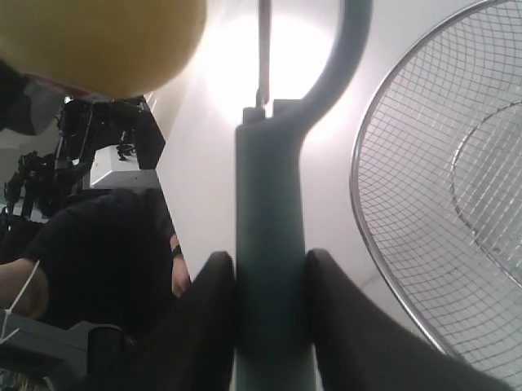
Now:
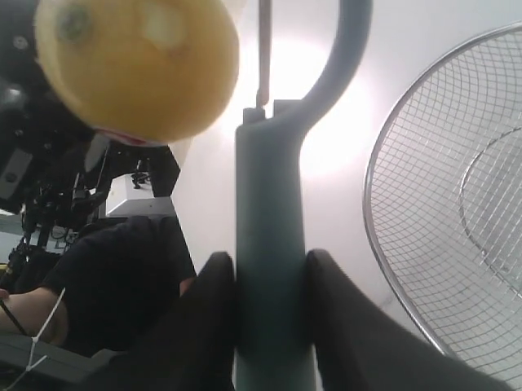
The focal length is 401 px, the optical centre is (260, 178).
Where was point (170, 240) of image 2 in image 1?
[155, 213]
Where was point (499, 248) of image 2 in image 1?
[491, 227]
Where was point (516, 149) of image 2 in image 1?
[512, 125]
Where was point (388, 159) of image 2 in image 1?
[378, 133]
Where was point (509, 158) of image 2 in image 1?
[504, 134]
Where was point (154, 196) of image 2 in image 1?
[140, 168]
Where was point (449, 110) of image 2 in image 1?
[443, 82]
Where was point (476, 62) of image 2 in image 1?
[474, 31]
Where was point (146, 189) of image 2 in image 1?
[131, 161]
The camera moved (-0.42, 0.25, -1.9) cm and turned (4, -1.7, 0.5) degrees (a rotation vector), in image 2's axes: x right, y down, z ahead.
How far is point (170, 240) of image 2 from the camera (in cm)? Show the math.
In image 1: (155, 213)
Lens distortion: small
Corrected for the turn = (155, 213) rotated by (-4, 1.7, -0.5) degrees = (167, 242)
Disparity in x = 167 − 170 = -3 px, too small to triangulate
Depth by eye ≈ 130.7 cm
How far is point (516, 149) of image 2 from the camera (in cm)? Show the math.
In image 1: (512, 125)
Lens distortion: small
Corrected for the turn = (512, 125) rotated by (-4, 1.7, -0.5) degrees = (527, 150)
Disparity in x = 527 − 516 = 11 px
Pixels from centre = 527 − 260 = 267 px
Depth = (focal length × move right − pixels from centre × move ahead) / disparity = (401 × (-0.42) − 267 × (-1.9)) / 11 = (-168.42 − (-507.3)) / 11 = 338.88 / 11 = 30.8 cm
